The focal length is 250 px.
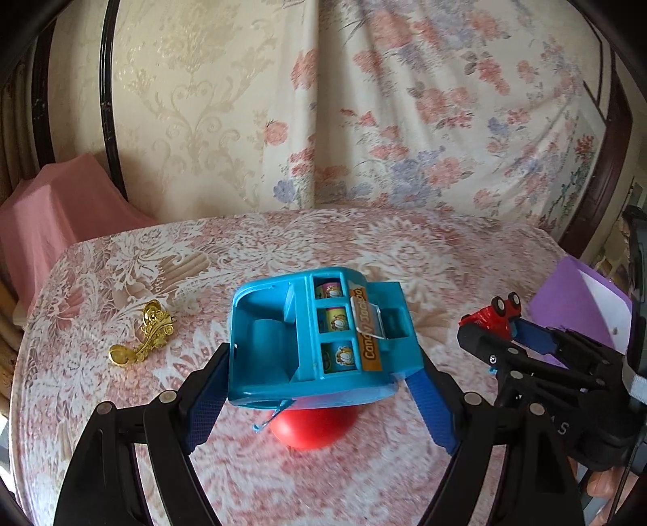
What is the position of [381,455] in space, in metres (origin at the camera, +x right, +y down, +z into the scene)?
(0.053, 0.149, 0.170)

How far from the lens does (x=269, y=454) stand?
0.537 ft

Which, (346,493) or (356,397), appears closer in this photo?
(356,397)

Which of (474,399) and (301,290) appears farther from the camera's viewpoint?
(301,290)

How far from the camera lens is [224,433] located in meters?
0.170

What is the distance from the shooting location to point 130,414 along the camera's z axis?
59 millimetres

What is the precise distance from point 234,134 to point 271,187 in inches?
7.31

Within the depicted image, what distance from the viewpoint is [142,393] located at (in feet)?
0.575

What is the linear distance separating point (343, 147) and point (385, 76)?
8.52 inches

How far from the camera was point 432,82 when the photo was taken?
16.92 inches

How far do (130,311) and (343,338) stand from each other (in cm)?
27.9

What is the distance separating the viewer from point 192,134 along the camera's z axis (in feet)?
1.685

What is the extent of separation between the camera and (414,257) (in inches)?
14.07

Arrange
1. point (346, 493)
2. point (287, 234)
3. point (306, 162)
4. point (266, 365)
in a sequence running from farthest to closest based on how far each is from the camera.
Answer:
point (306, 162) > point (287, 234) > point (346, 493) > point (266, 365)

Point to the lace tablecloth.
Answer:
(364, 250)

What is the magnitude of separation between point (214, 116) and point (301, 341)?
25.72 inches

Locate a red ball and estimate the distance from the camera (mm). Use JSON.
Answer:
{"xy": [315, 425], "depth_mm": 152}

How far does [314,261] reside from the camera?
327 mm

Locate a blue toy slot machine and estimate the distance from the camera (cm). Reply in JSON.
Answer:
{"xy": [320, 335], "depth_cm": 8.8}

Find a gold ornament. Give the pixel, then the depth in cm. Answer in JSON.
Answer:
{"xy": [146, 332], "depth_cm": 20.8}

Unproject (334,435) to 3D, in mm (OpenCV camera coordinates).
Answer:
(11, 113, 157)
